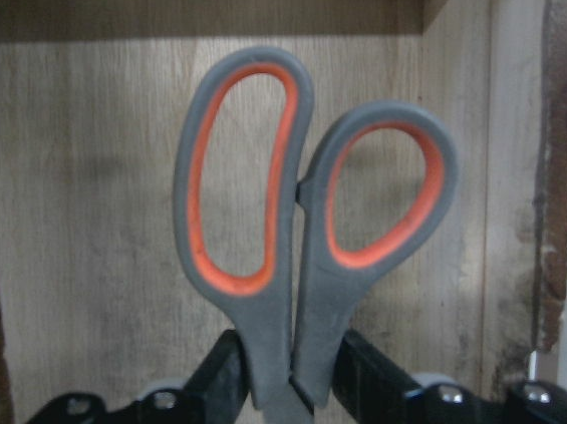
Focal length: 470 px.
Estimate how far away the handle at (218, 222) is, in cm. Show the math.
Actual span ≈ 3.4 cm
Edge pixels: (173, 219), (291, 229)
Span in pixels = √((291 - 173)² + (229 - 219)²) = 118 px
Distance from the camera = focal length · actual span / span in pixels = 470 · 3.4 / 118 = 13.5 cm
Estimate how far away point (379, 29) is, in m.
0.197
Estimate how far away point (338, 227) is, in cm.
20.7
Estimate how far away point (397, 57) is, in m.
0.200
